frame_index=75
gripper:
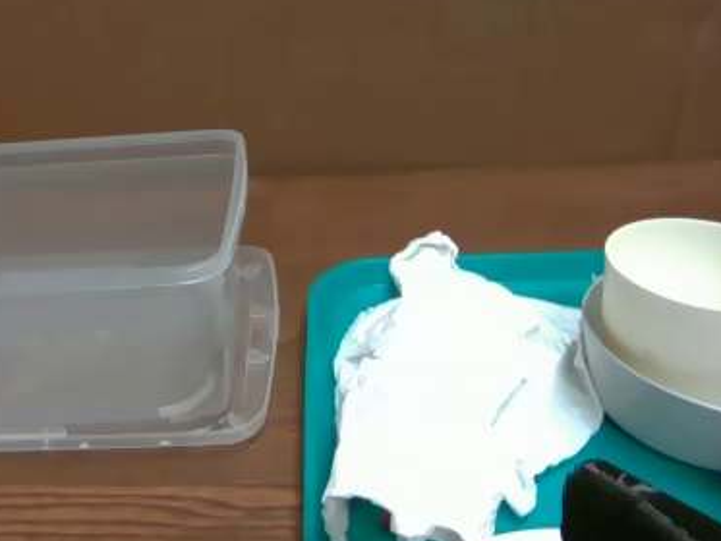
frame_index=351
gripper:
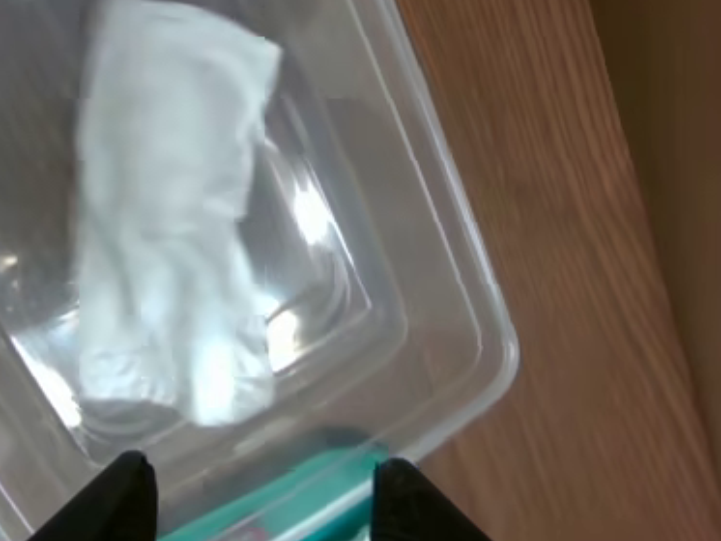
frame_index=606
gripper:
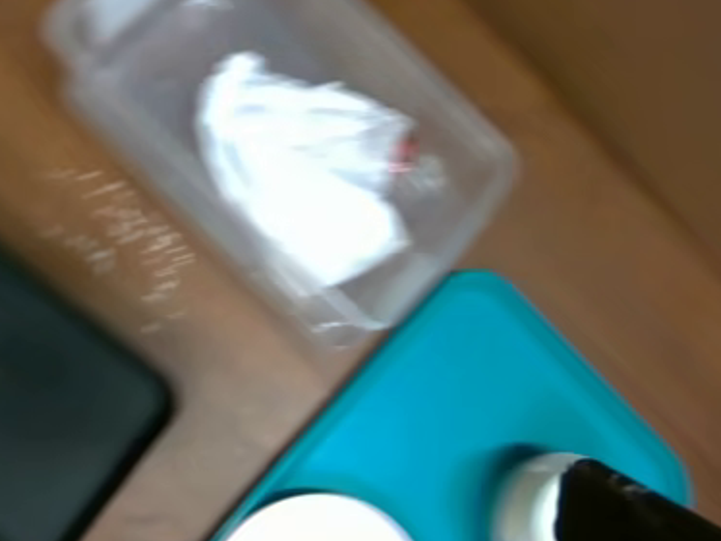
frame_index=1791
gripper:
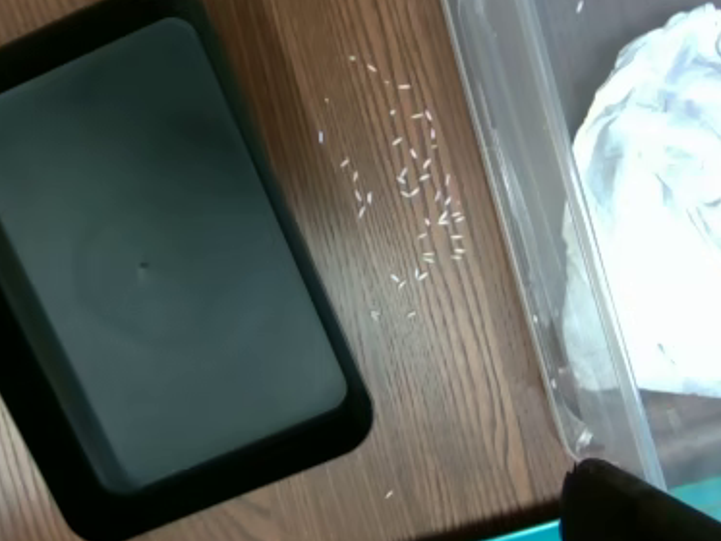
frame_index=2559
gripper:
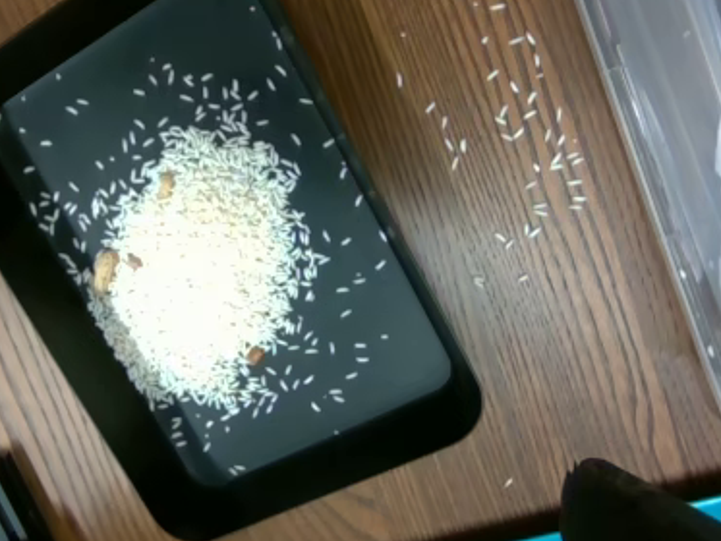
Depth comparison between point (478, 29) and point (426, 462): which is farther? Point (426, 462)
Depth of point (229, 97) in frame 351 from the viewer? 24.1 centimeters
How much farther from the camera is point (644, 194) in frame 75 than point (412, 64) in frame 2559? 25.6 centimeters
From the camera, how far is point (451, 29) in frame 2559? 30.5 centimeters
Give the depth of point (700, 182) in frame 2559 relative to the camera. 31.3 centimeters
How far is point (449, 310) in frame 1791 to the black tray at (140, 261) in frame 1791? 18.6 centimeters
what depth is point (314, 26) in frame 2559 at 30.5 centimeters
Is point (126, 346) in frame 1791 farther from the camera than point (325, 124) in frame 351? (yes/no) Yes
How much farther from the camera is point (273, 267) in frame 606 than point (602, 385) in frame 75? 16.7 centimeters
